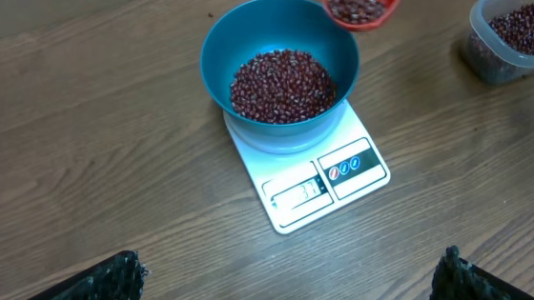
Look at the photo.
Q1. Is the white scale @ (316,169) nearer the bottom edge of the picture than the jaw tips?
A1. No.

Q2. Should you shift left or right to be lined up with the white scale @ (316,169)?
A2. Right.

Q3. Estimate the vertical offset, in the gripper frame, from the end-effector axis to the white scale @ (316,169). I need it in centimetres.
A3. Go 9.9cm down.

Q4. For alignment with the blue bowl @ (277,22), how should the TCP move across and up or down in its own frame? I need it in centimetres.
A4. It's 1.8cm to the left and 5.7cm up.

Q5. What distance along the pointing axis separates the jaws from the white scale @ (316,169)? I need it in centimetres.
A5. 25.4cm or so.

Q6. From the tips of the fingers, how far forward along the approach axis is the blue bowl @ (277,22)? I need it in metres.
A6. Looks like 0.341m.

